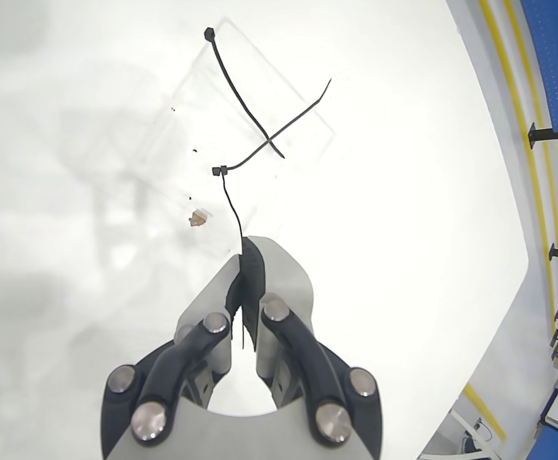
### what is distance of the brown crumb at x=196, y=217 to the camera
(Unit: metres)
The depth is 0.176 m.

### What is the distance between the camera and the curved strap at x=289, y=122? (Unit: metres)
Estimated at 0.203 m.

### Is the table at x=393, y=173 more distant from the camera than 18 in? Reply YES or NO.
NO

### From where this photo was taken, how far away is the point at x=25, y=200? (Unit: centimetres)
Depth: 12.3 cm.

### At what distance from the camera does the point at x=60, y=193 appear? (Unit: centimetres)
About 13.2 cm.

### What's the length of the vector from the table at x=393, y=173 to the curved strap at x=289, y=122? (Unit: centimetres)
My estimate is 13.3 cm.

